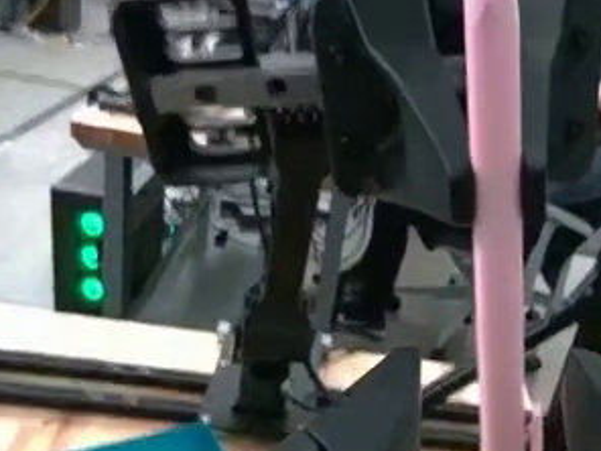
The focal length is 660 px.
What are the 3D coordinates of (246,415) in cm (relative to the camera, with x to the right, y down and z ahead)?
(-5.9, 21.8, 77.0)

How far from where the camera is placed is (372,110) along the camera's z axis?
177 mm

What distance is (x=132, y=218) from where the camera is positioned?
84.93 inches

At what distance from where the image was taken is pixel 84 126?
5.801ft

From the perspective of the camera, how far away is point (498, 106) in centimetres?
10.9

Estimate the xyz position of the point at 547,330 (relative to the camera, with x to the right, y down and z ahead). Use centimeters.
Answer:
(27.2, 11.5, 68.8)

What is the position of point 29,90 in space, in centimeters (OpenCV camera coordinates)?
(-177.3, -89.8, 497.5)

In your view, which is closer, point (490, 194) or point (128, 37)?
point (490, 194)

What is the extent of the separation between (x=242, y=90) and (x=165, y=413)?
0.646 m

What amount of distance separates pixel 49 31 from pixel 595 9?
6709 millimetres

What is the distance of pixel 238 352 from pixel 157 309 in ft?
5.378

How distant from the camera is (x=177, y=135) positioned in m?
0.218

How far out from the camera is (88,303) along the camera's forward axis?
91.35 inches

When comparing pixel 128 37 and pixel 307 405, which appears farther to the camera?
pixel 307 405

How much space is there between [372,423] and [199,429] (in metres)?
0.641

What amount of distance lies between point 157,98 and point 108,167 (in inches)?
70.39

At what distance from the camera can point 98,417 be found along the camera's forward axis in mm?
779

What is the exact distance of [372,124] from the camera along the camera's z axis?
0.589ft

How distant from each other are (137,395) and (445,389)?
355mm

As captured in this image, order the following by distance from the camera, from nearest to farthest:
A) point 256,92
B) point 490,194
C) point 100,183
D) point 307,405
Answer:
point 490,194
point 256,92
point 307,405
point 100,183

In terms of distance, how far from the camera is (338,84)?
17.9cm

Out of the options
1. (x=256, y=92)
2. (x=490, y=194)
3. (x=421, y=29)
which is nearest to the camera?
(x=490, y=194)

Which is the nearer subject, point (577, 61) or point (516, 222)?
point (516, 222)
